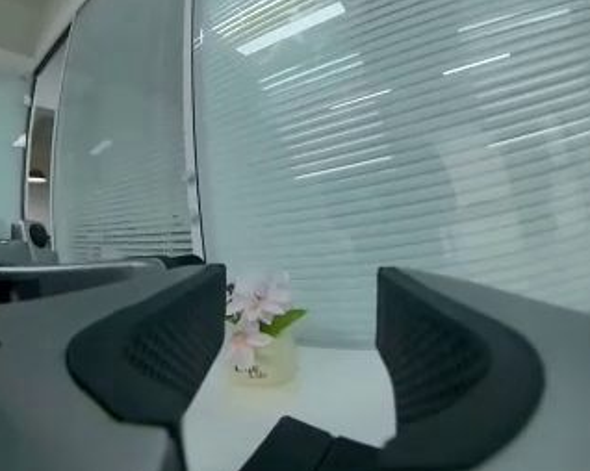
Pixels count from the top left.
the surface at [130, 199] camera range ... 78.4 centimeters.
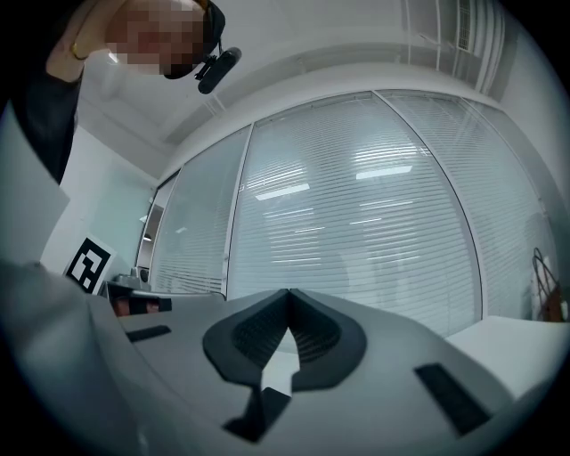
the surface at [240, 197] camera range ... 74.1 centimeters.
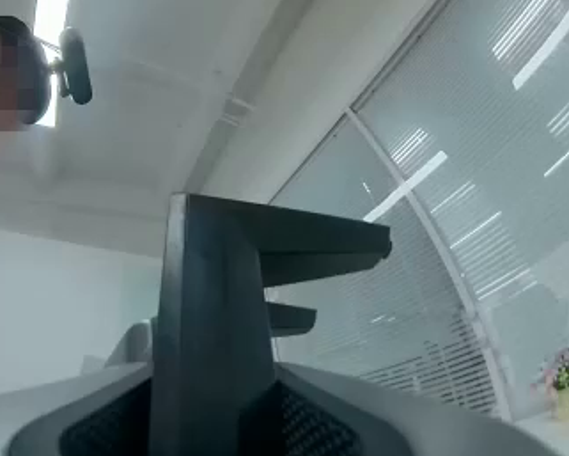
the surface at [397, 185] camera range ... 116.9 centimeters.
